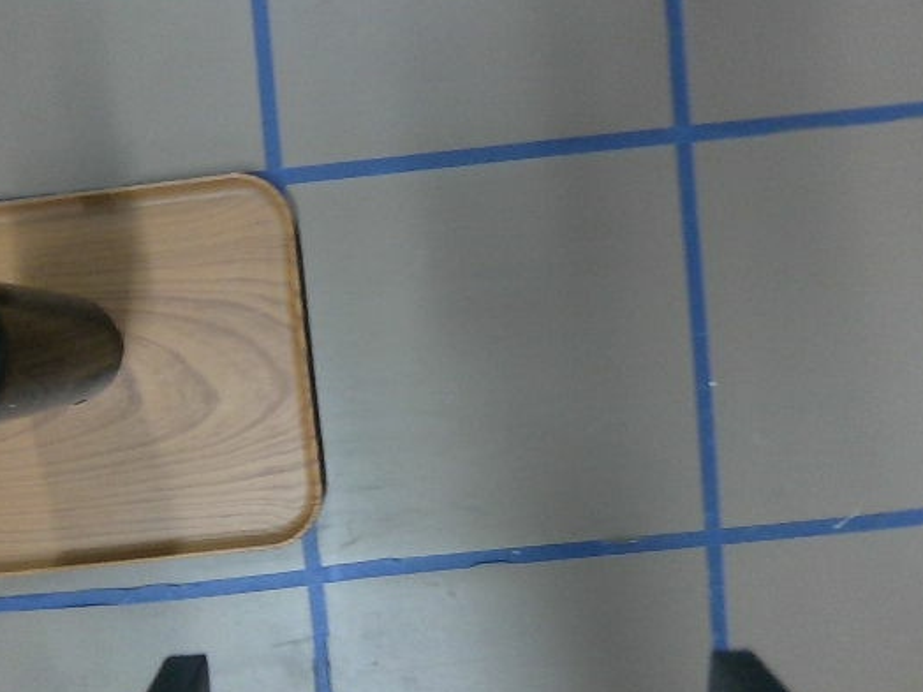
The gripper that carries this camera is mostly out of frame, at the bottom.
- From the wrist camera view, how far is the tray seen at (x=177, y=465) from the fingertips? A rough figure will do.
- approx. 14 inches
